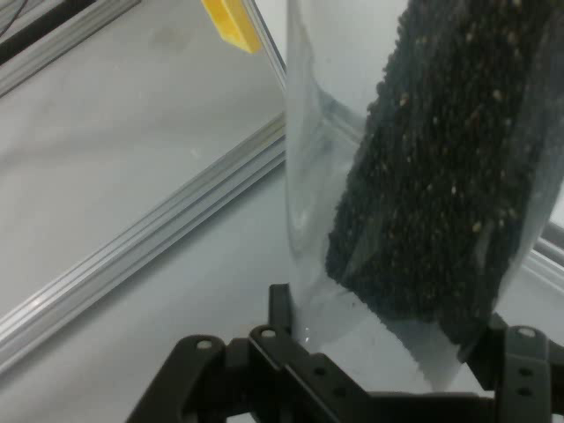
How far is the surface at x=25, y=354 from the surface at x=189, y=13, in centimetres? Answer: 119.5
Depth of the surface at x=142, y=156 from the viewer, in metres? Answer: 1.233
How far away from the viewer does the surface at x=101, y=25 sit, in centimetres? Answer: 195.1
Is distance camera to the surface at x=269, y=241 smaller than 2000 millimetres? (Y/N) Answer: Y
